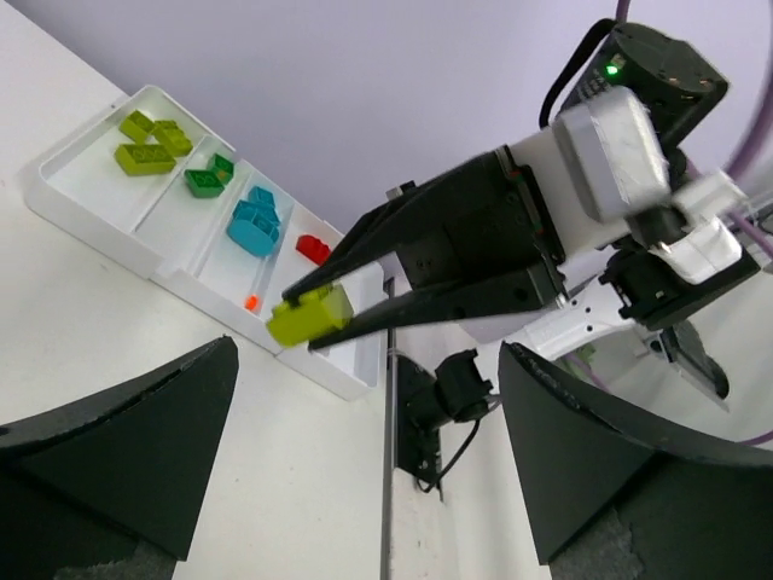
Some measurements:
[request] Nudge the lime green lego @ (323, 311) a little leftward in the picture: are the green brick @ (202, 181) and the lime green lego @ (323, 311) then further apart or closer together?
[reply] closer together
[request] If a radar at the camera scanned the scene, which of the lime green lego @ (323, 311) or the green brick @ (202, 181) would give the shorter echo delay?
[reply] the lime green lego
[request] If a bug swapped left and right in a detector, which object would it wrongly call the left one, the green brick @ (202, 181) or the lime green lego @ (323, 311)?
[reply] the lime green lego
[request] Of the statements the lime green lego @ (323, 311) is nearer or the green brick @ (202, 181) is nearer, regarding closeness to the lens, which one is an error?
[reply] the green brick is nearer
